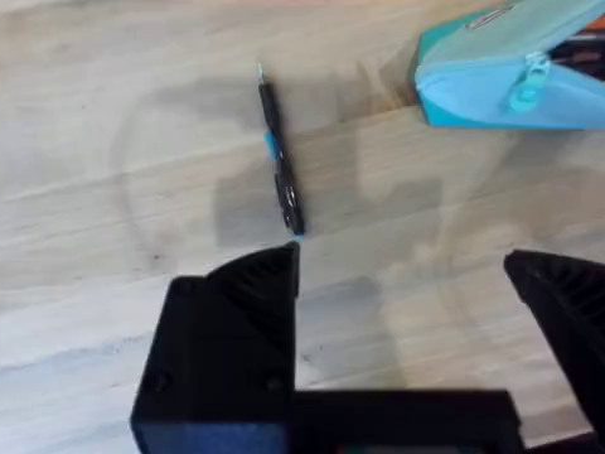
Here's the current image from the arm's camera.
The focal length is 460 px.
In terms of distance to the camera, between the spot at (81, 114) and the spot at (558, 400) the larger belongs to the spot at (558, 400).
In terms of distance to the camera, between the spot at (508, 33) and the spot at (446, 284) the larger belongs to the spot at (446, 284).
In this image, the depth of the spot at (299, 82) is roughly 39.1 centimeters.
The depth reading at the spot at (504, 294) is 42.7 centimeters.
